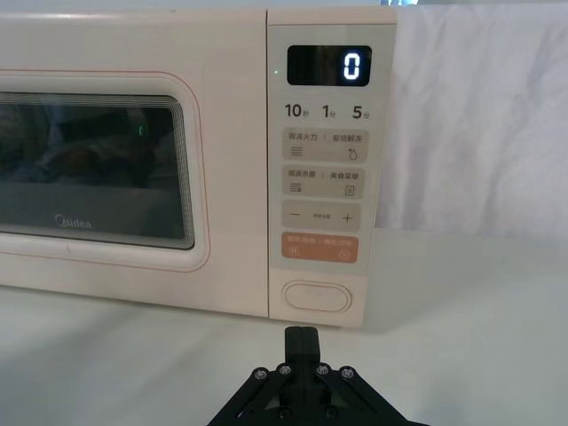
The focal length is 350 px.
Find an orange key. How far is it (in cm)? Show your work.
Pixel: (321, 247)
Edge pixels: (283, 244), (358, 250)
Size in pixels = √((358 − 283)² + (250 − 244)²) = 75 px
True size ≈ 5.8 cm
Depth = focal length × true size / size in pixels = 350 × 5.8 / 75 = 27.1 cm
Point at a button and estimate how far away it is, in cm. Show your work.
Pixel: (318, 296)
Edge pixels: (281, 293), (352, 299)
Size in pixels = √((352 − 281)² + (299 − 293)²) = 71 px
True size ≈ 5.8 cm
Depth = focal length × true size / size in pixels = 350 × 5.8 / 71 = 28.6 cm
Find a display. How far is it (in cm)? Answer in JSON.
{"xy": [330, 67], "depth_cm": 22.0}
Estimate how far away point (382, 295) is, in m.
0.362
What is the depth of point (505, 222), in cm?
54.7
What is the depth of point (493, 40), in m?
0.466
